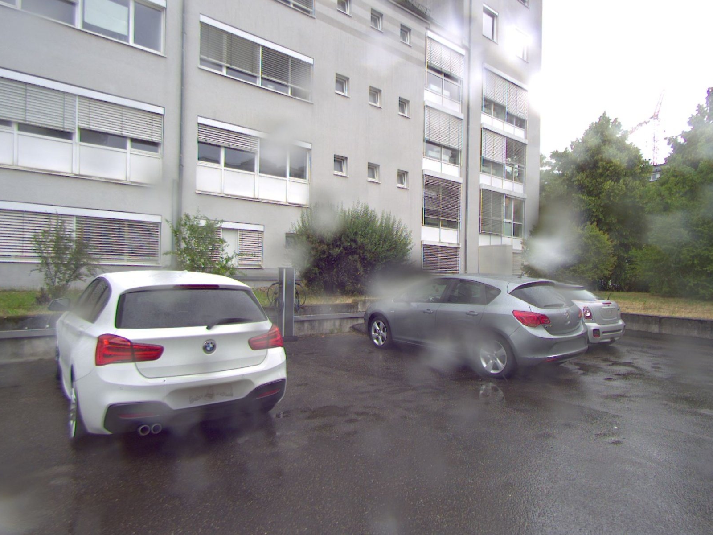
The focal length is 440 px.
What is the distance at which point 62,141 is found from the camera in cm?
1183

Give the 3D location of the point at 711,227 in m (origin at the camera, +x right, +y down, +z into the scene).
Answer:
(12.40, -1.33, 14.94)

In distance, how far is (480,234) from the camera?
23.2m

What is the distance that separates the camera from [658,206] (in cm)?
1774

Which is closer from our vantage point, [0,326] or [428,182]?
[0,326]

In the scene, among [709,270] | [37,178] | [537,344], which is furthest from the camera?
[709,270]

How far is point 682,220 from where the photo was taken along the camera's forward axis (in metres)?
15.9

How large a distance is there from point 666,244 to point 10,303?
19389 mm

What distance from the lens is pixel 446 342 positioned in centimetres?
714

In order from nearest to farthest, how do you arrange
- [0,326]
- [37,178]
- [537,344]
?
[537,344]
[0,326]
[37,178]

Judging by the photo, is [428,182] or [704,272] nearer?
[704,272]

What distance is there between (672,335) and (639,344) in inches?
30.0

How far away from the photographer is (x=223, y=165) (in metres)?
14.5

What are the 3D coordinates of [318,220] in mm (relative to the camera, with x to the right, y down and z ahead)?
(-1010, -1194, 11726)

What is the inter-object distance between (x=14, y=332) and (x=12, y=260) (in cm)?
562

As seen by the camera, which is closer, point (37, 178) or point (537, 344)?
point (537, 344)

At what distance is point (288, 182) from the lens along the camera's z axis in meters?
16.0

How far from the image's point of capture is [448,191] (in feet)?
71.8

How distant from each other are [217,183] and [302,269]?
15.6ft

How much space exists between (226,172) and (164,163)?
197 cm

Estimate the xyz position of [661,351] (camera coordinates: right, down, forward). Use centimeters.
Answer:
(631, 167, 888)

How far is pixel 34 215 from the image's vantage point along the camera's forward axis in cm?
1148

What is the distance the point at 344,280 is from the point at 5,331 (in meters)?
7.71
